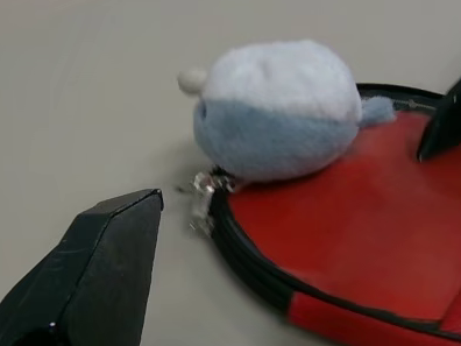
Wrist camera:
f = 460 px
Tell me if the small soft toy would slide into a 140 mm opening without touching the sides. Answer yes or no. Yes.
